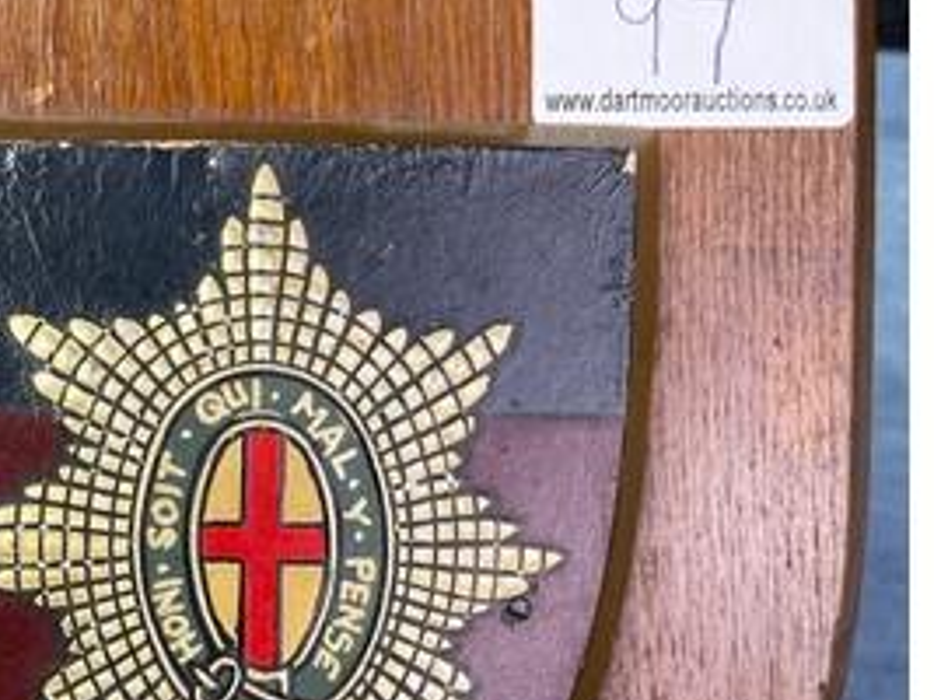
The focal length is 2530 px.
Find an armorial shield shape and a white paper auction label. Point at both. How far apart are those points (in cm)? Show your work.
Armorial shield shape: at (236, 554), depth ≈ 31.6 cm
White paper auction label: at (694, 22), depth ≈ 31.6 cm
Offset in the image plane ≈ 8.8 cm
Depth offset = 31.6 − 31.6 = 0.0 cm
Straight-line distance = √(offset in the image plane² + depth offset²) = √(8.8² + 0.0²) = 8.8 cm
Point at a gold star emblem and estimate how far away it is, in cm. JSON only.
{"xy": [260, 558], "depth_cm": 31.6}
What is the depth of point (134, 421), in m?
0.316
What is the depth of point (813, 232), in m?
0.319
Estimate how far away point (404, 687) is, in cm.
32.0
